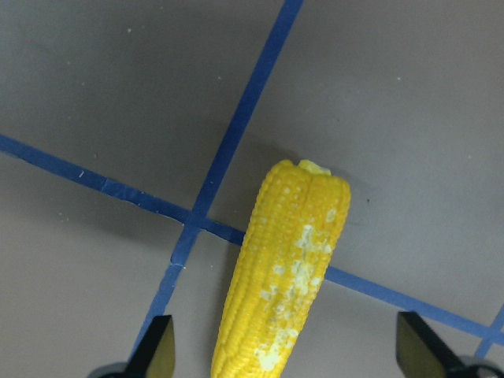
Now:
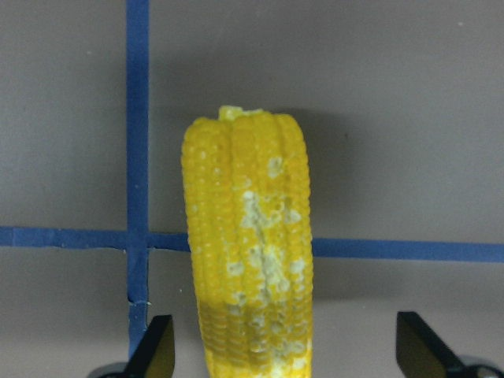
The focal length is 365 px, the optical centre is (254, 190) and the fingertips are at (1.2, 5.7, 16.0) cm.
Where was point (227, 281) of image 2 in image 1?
[269, 276]
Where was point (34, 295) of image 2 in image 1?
[100, 232]
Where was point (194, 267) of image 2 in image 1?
[243, 257]
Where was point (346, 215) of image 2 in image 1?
[345, 252]
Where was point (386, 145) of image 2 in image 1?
[391, 217]
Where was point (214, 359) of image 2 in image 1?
[234, 323]
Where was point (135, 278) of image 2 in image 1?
[182, 246]
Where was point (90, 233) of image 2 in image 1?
[163, 203]
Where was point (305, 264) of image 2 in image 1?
[319, 281]
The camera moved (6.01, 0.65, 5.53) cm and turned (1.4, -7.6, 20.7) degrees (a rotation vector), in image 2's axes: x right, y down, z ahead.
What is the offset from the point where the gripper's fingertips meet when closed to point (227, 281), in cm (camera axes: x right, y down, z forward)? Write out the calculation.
Same point in image 1: (269, 276)
Lens distortion: small
Without the rotation = (269, 276) rotated by (-1.4, 7.6, -20.7) degrees = (349, 267)
Disparity in x = 349 - 227 = 122 px
Pixels from centre = 349 - 254 = 95 px
Depth = (focal length * move right - pixels from centre * move ahead) / disparity = (365 * 6.01 - 95 * 5.53) / 122 = (2193.65 - 525.35) / 122 = 1668.3 / 122 = 13.7 cm
Right of the camera = (x - centre x) * depth / focal length = (227 - 254) * 13.7 / 365 = -1.0 cm
Down from the camera = (y - centre y) * depth / focal length = (281 - 190) * 13.7 / 365 = 3.4 cm
From the fingertips = (right, down, depth) - fingertips = (-1.0, 3.4, 13.7) - (1.2, 5.7, 16.0) = (-2.2, -2.3, -2.3) cm
Between the fingers? no
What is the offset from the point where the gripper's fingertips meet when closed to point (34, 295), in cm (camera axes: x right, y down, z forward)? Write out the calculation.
Same point in image 1: (100, 232)
Lens distortion: small
Without the rotation = (100, 232) rotated by (-1.4, 7.6, -20.7) degrees = (178, 280)
Disparity in x = 178 - 34 = 144 px
Pixels from centre = 178 - 254 = -76 px
Depth = (focal length * move right - pixels from centre * move ahead) / disparity = (365 * 6.01 - (-76) * 5.53) / 144 = (2193.65 - (-420.28)) / 144 = 2613.93 / 144 = 18.2 cm
Right of the camera = (x - centre x) * depth / focal length = (34 - 254) * 18.2 / 365 = -11.0 cm
Down from the camera = (y - centre y) * depth / focal length = (295 - 190) * 18.2 / 365 = 5.2 cm
From the fingertips = (right, down, depth) - fingertips = (-11.0, 5.2, 18.2) - (1.2, 5.7, 16.0) = (-12.2, -0.5, 2.2) cm
Between the fingers? no
